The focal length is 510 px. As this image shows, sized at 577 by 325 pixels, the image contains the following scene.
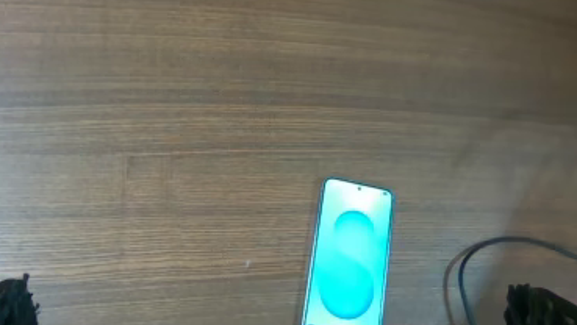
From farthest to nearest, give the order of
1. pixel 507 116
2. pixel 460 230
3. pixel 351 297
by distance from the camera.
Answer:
1. pixel 507 116
2. pixel 460 230
3. pixel 351 297

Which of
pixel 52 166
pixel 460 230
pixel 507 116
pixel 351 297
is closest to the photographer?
pixel 52 166

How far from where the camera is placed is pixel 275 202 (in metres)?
0.46

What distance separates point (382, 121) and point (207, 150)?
6.94 inches

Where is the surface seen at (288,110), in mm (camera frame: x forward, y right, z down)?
(480, 0, -50)

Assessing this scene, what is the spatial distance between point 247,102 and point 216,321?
0.19 m

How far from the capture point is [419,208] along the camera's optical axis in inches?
19.49

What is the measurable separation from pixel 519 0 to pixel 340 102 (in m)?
0.27

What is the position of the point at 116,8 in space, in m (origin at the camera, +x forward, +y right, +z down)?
(0.454, -0.158, -0.141)

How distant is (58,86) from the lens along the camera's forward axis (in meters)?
0.43

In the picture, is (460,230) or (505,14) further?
(505,14)

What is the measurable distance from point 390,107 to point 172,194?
9.07 inches

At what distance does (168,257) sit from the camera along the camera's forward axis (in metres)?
0.42

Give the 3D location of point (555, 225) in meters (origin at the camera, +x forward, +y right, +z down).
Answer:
(0.534, 0.278, 0.065)

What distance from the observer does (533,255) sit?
0.52 metres

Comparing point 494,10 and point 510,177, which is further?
point 494,10

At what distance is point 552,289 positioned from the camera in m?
0.52

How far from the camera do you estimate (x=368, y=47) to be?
0.52m

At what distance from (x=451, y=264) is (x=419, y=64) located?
0.671 ft

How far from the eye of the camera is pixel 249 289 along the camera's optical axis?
436 mm

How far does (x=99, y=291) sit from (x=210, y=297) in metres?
0.09

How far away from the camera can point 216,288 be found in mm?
429
